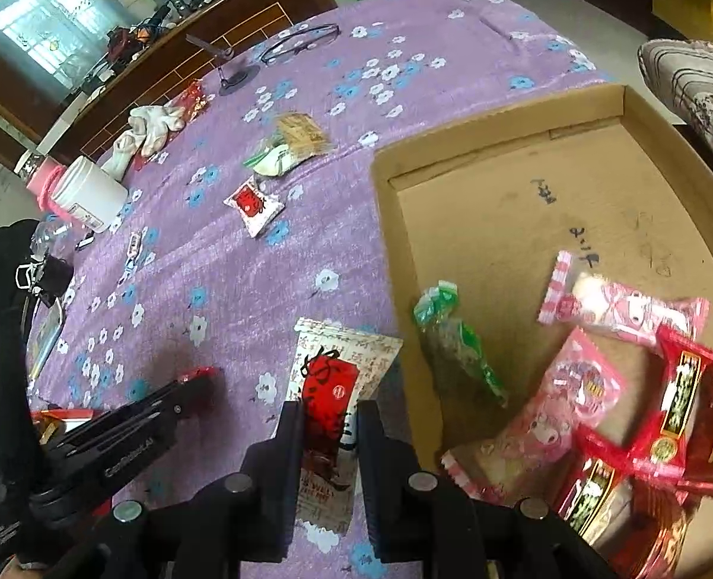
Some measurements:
Operator: camera to the cardboard tray seen at (511, 213) distance pls
(in cm) Round it. Spell it out.
Robot: Twenty-one centimetres
Operator: camera to the spot at (425, 264) distance pls
(in cm) Round it. Spell it out.
Robot: Twenty-three centimetres
Operator: camera to the red label seen at (333, 391) distance pls
(in cm) Round it. Spell it out.
Robot: Twelve centimetres
Operator: camera to the spot at (620, 443) distance pls
(in cm) Round it. Spell it out.
Robot: Thirteen centimetres
Operator: camera to the spot at (384, 483) distance pls
(in cm) Round it. Spell it out.
Robot: Eight centimetres
Operator: camera to the spot at (120, 177) distance pls
(in cm) Round it. Spell it out.
Robot: Fifty-two centimetres
